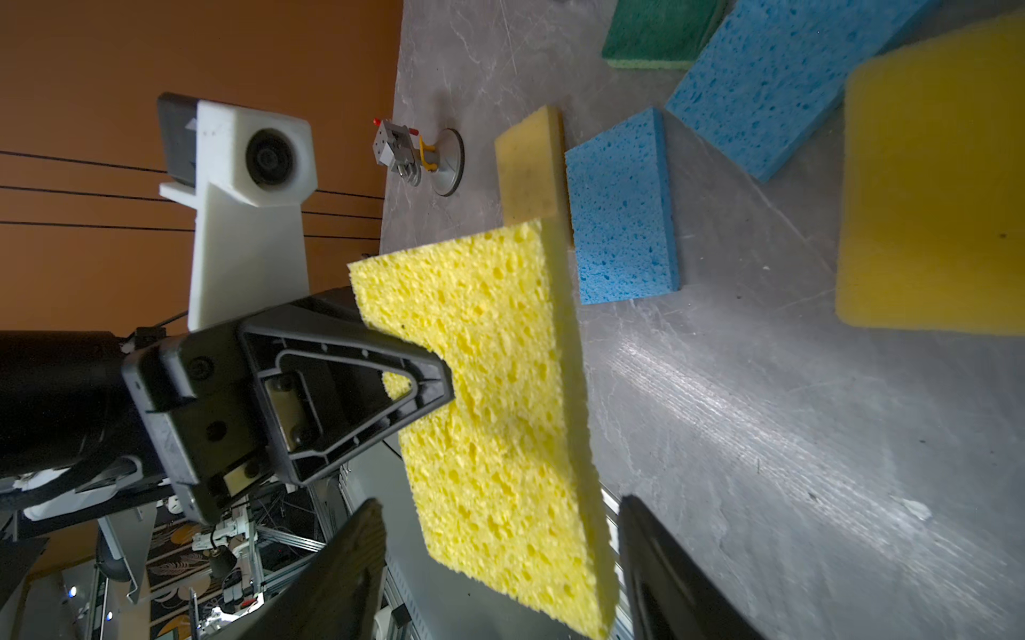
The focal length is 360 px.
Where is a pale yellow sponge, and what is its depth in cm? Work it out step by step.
Position in the image: (475, 296)
Opposite edges: (454, 240), (540, 610)
Size in pixels = √((540 - 454)² + (610 - 240)²) = 380 px
Physical size ≈ 11.7 cm
Depth = focal length × physical size / size in pixels = 360 × 11.7 / 380 = 11.1 cm
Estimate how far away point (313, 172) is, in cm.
15.1
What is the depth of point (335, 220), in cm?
63.5
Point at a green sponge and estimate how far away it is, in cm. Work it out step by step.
Position in the image: (660, 32)
Opposite edges: (607, 34), (711, 34)
Size in pixels = 711 - 607 = 104 px
Physical size ≈ 6.9 cm
Depth = focal length × physical size / size in pixels = 360 × 6.9 / 104 = 23.9 cm
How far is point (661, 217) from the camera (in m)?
0.243
